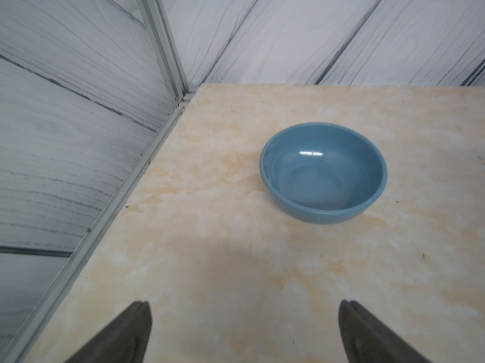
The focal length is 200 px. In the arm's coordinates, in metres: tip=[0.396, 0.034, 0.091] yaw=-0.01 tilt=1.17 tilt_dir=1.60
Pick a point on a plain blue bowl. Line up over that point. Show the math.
Plain blue bowl: pixel (322, 172)
Where the gripper would land: (244, 329)
Gap right in the image ≈ 0.095 m
Gap up in the image ≈ 0.142 m
Image right, in the arm's axes = (cos(yaw), sin(yaw)) = (cos(-0.01), sin(-0.01)) = (1.000, -0.010)
Image up, in the arm's axes = (-sin(yaw), cos(yaw)) = (0.010, 1.000)
Move = gap right × image right + gap up × image up = 0.095 × (1.000, -0.010) + 0.142 × (0.010, 1.000) = (0.096, 0.141) m
Target = tip + move = (0.396, 0.034) + (0.096, 0.141) = (0.492, 0.175) m
Length of the move = √(0.096² + 0.141²) = 0.171 m
Already lined up (within 0.02 m)? 0.171 ≥ 0.02, so no
